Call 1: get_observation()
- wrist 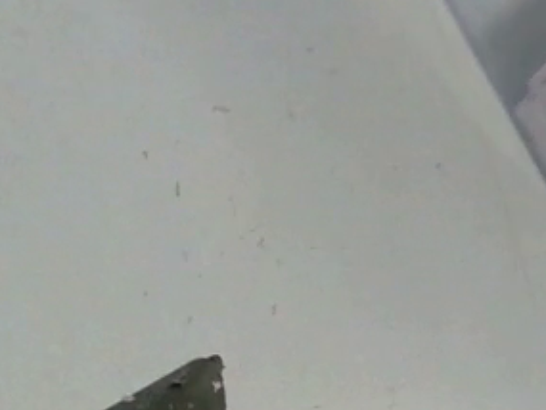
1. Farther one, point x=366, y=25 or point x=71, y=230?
point x=366, y=25
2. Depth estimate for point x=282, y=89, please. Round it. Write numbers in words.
fourteen inches
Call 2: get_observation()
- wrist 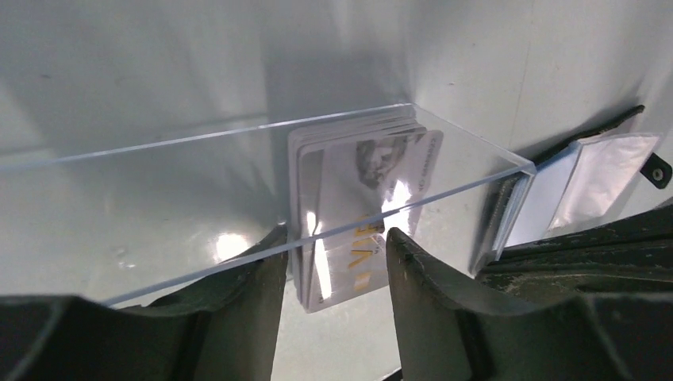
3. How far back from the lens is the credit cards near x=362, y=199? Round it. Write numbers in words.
six inches
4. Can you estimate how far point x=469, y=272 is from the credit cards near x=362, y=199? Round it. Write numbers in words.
seven inches
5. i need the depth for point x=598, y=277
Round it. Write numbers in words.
four inches
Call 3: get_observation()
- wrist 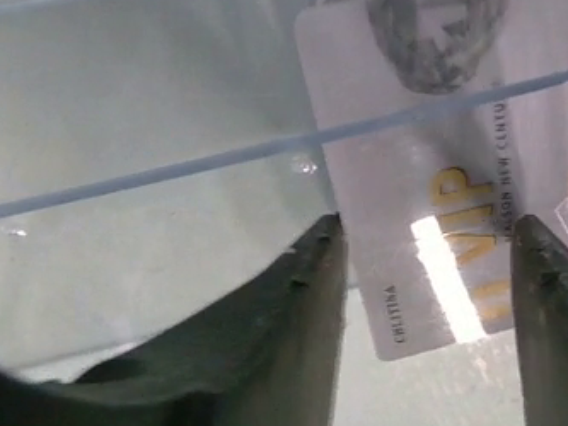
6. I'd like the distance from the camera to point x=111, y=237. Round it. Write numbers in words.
seven inches
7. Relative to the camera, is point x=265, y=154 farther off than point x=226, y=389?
yep
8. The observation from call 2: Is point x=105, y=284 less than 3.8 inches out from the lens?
nope
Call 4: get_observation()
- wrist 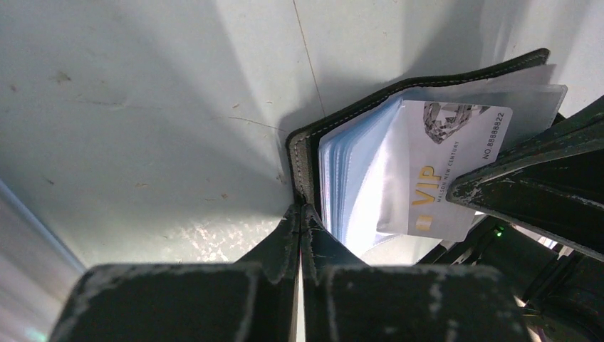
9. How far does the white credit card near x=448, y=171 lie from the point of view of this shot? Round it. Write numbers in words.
seven inches
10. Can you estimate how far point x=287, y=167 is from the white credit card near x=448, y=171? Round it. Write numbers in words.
four inches
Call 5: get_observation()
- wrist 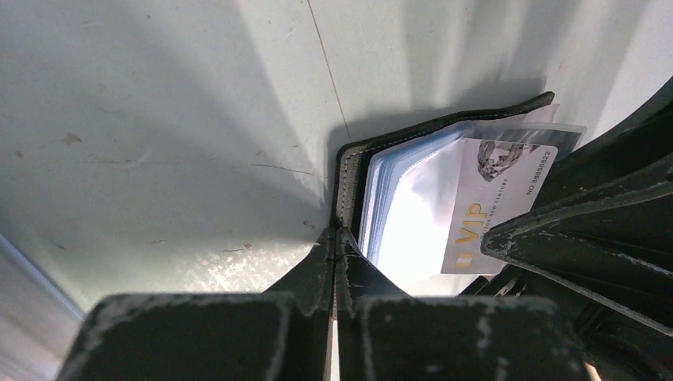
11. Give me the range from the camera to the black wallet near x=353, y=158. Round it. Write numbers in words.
five inches
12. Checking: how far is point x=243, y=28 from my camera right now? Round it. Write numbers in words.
four inches
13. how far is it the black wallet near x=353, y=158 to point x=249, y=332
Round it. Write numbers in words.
four inches
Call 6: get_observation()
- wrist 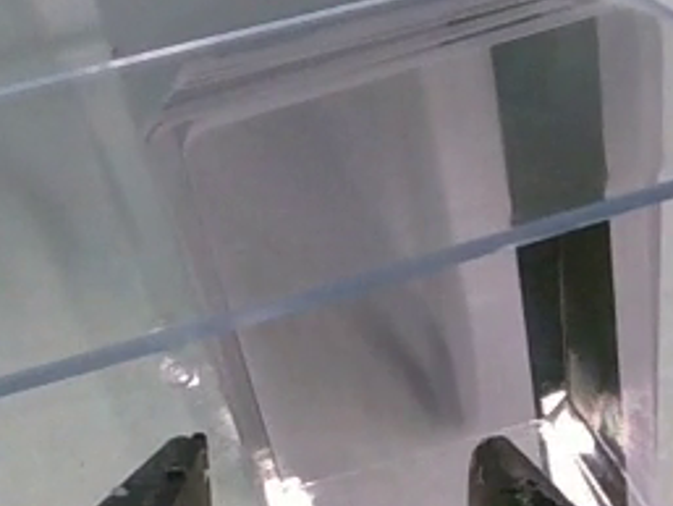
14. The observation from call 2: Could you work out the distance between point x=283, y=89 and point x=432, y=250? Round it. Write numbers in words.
six inches
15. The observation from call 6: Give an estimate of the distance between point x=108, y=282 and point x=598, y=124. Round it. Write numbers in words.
three inches
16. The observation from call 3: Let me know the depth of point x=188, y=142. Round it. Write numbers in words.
six inches
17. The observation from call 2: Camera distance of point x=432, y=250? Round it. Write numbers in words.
nine inches
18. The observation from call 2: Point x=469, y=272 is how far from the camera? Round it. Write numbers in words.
eleven inches
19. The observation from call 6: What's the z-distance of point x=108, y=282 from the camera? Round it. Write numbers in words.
six inches
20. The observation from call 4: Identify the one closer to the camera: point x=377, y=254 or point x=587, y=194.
point x=587, y=194
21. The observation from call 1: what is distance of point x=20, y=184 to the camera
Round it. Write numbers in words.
twelve inches
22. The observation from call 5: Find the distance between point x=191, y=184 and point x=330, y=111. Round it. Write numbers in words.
two inches
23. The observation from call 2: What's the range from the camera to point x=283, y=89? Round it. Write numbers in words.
five inches
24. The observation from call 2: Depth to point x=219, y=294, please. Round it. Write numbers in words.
three inches
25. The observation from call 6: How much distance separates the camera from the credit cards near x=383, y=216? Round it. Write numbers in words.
five inches
